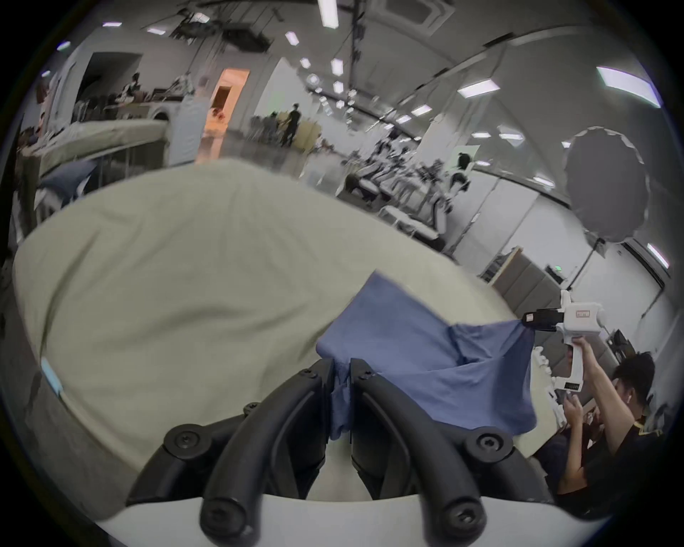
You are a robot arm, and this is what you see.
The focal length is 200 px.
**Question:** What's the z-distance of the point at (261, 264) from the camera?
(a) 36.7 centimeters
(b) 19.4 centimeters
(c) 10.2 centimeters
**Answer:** (a)

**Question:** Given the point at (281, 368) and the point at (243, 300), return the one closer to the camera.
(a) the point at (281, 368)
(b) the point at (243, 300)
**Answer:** (a)

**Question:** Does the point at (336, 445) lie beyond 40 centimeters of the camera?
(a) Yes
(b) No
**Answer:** (b)

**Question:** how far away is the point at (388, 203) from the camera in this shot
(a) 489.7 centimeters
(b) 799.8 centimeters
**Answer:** (a)

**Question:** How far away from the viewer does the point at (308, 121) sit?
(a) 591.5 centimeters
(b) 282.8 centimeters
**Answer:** (a)

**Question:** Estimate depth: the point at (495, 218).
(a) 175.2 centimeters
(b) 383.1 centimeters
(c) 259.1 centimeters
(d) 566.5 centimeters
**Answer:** (c)

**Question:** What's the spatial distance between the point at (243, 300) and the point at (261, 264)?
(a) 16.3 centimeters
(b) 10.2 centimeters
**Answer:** (b)

